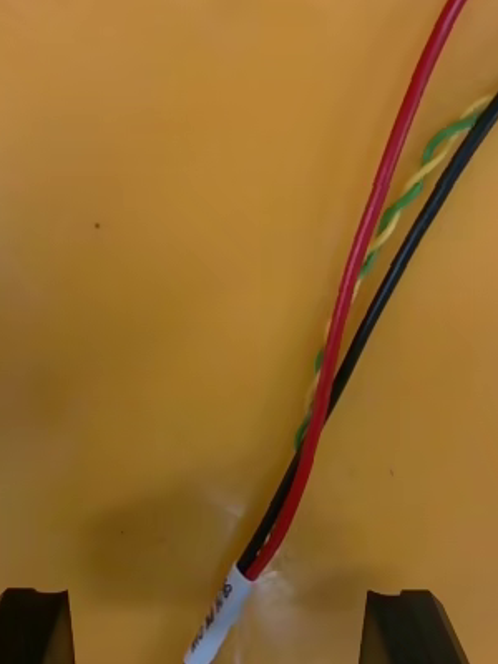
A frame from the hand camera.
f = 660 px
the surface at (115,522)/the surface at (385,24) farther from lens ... The surface at (115,522)
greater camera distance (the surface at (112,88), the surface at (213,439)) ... The surface at (213,439)
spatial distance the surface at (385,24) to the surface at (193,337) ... 49 millimeters
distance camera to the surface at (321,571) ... 116 millimeters
